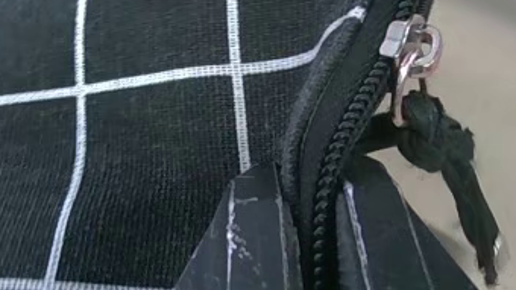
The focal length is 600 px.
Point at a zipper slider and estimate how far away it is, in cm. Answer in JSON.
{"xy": [413, 41], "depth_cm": 9.4}
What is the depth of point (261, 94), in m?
0.110
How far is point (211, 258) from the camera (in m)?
0.070
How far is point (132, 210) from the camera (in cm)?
11.1
